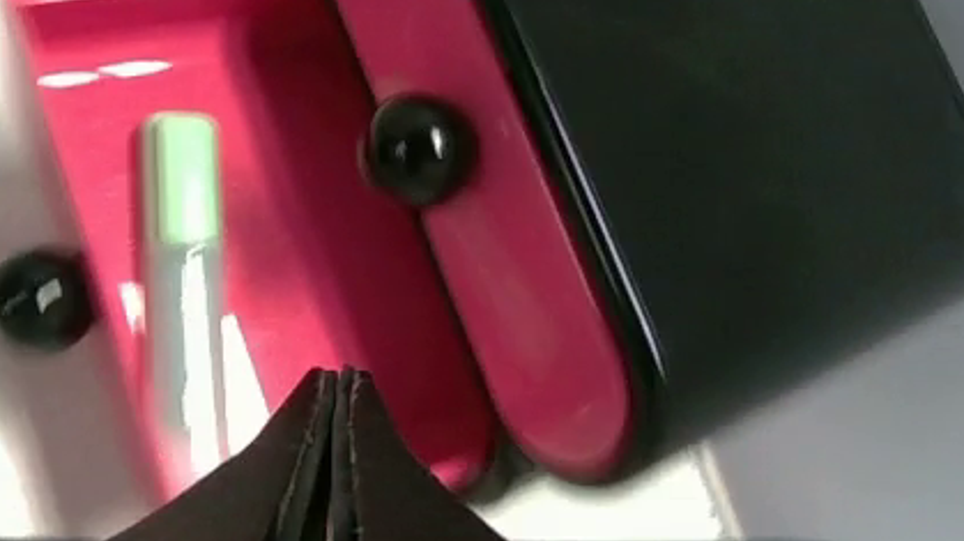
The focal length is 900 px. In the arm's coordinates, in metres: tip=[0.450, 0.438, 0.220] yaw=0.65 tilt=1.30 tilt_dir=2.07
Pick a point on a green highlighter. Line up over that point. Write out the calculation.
Green highlighter: at (178, 157)
Spot straight below the gripper: (88, 523)
Gap right in the picture ~ -0.004 m
Gap up in the picture ~ 0.097 m
Picture right, in the arm's axes = (cos(yaw), sin(yaw)) = (cos(0.65), sin(0.65)) = (0.796, 0.605)
Picture up, in the arm's axes = (-sin(yaw), cos(yaw)) = (-0.605, 0.796)
Move = gap right * picture right + gap up * picture up = -0.004 * (0.796, 0.605) + 0.097 * (-0.605, 0.796) = (-0.062, 0.075) m
Target = tip + move = (0.450, 0.438) + (-0.062, 0.075) = (0.388, 0.513) m
Distance to move = sqrt((-0.062)**2 + 0.075**2) = 0.097 m
Lined up already (within 0.02 m)? 0.097 >= 0.02, so no
